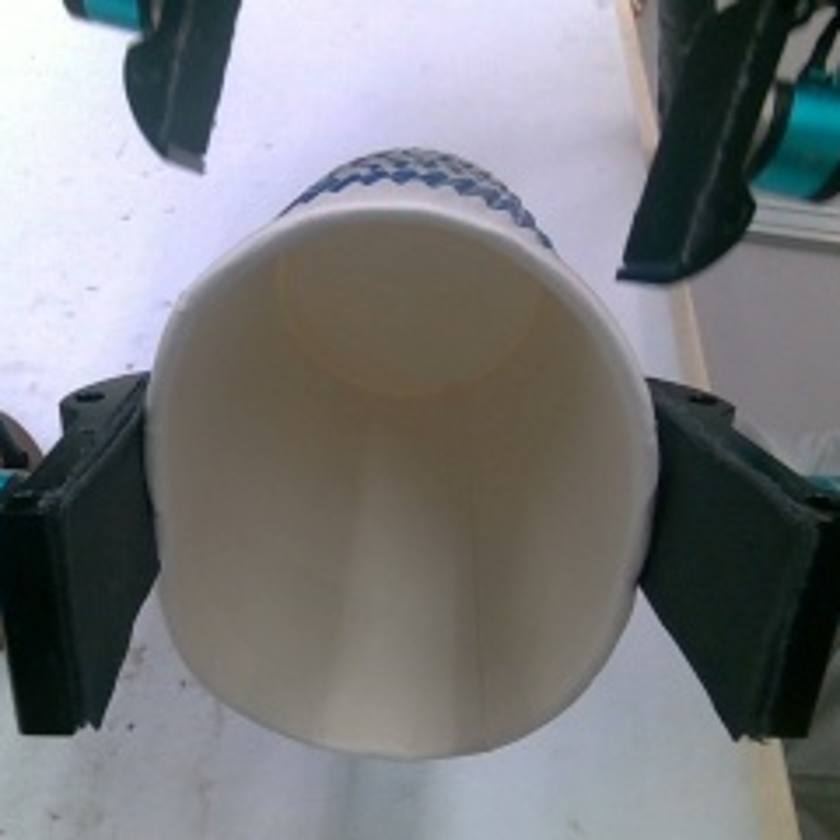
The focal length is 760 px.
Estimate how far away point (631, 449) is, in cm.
9.1
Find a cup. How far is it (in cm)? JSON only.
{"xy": [404, 449], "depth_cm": 16.5}
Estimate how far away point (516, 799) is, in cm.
19.6
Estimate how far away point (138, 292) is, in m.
0.30
